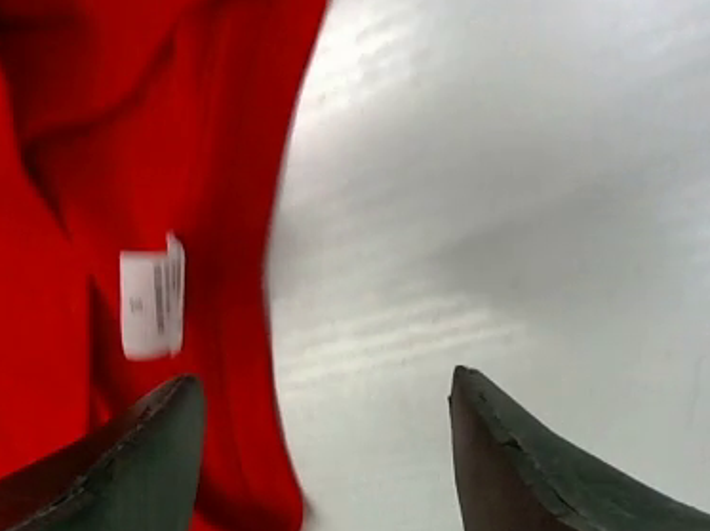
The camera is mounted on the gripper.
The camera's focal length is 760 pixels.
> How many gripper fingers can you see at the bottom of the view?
There are two gripper fingers in view.
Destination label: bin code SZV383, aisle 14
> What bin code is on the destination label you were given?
The bin code is SZV383.
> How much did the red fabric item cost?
I can't tell its price from here.
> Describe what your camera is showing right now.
A piece of red fabric with a small white tag lies along the left side of a shiny, pale surface. Two dark gripper fingers reach in from the bottom of the view, and the right side of the surface is empty.
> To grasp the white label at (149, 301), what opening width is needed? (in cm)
I'd put it at 1.7 cm.
